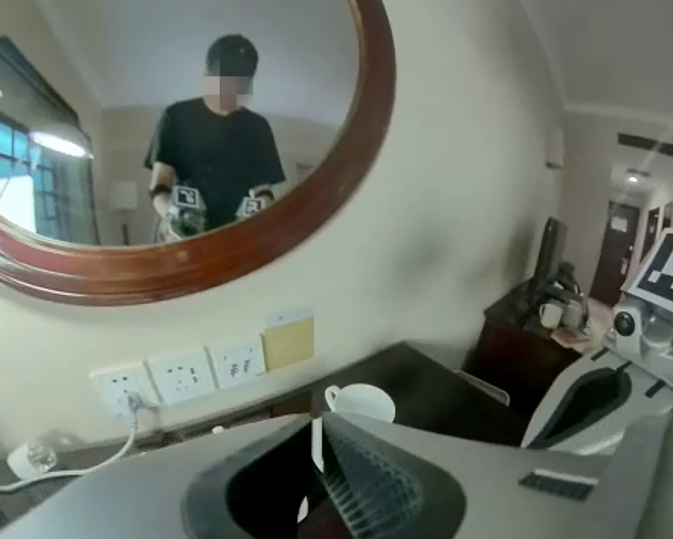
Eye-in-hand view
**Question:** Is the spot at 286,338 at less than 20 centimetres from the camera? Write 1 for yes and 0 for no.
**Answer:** 0

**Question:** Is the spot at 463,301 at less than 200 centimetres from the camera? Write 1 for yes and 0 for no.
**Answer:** 1

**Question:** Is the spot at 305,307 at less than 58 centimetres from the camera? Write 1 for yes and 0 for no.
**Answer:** 1

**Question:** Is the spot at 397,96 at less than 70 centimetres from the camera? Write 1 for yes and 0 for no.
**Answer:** 1

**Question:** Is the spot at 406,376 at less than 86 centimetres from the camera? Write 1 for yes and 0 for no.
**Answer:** 1

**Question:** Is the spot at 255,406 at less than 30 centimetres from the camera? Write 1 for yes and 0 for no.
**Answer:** 0

